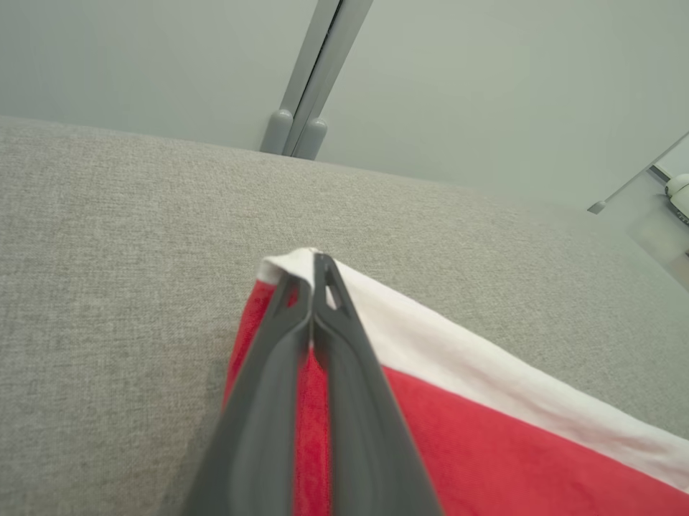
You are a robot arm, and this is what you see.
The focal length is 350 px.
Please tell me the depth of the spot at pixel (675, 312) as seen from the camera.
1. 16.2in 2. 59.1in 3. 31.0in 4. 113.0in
1
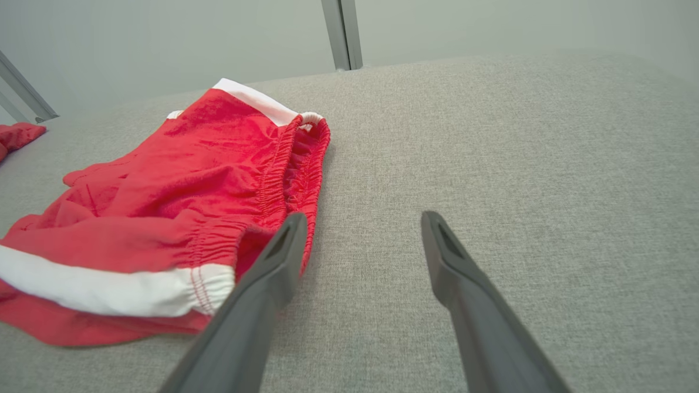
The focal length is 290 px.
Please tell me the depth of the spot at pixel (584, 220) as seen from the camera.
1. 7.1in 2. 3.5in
1
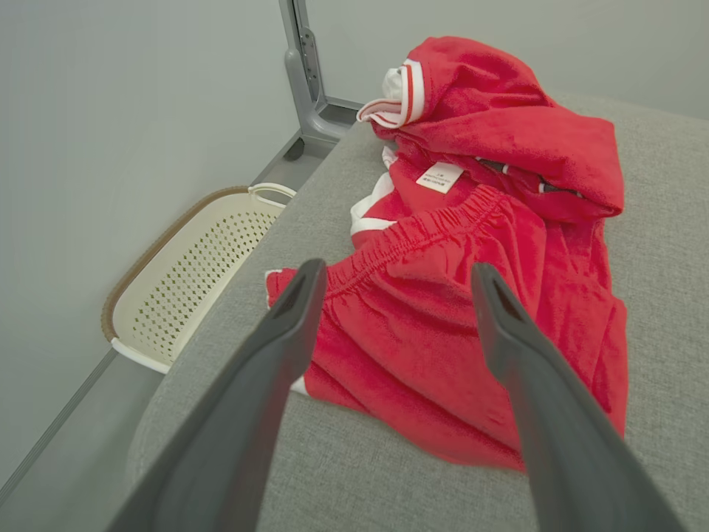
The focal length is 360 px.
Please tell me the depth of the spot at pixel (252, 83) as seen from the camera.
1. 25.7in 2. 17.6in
1
